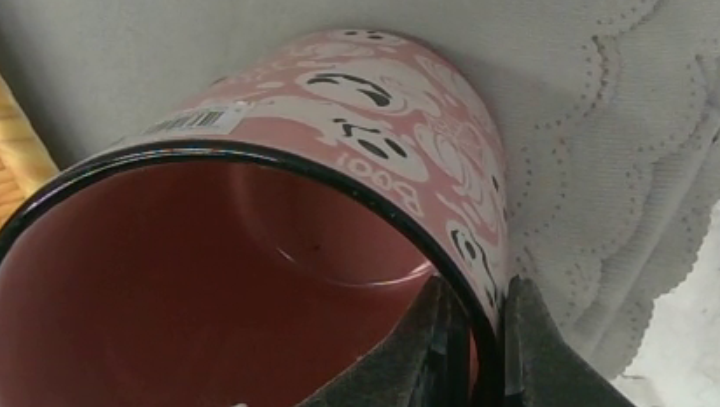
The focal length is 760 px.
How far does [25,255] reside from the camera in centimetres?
13.3

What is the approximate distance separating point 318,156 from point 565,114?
11.8cm

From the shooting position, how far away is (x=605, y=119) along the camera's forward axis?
0.209m

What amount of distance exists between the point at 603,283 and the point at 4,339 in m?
0.167

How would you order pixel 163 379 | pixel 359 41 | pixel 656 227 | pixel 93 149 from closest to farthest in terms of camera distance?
1. pixel 163 379
2. pixel 359 41
3. pixel 656 227
4. pixel 93 149

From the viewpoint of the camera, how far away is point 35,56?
9.67 inches

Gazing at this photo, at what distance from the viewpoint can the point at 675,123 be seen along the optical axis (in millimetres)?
200

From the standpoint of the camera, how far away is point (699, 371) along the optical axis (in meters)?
0.246

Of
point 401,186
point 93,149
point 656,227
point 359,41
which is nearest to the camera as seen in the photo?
point 401,186

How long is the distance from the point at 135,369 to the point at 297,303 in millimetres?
51

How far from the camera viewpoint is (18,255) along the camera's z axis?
0.131 metres

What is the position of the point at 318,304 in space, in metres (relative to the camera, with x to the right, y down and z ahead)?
(-0.010, 0.027, 0.208)

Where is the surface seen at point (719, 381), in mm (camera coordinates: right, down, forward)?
(125, 63, 246)

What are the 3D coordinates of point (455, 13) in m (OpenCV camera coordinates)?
(0.027, -0.053, 0.208)

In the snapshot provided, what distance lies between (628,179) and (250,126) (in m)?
0.134

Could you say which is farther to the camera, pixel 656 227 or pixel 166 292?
pixel 656 227

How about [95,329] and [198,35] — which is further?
[198,35]

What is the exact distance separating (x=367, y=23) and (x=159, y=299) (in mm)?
95

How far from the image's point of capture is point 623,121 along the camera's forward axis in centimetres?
20.7

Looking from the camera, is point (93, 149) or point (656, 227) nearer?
point (656, 227)

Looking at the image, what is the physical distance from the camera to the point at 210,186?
0.191 m

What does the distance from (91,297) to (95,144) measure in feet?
0.357

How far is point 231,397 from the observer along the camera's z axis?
0.174 m
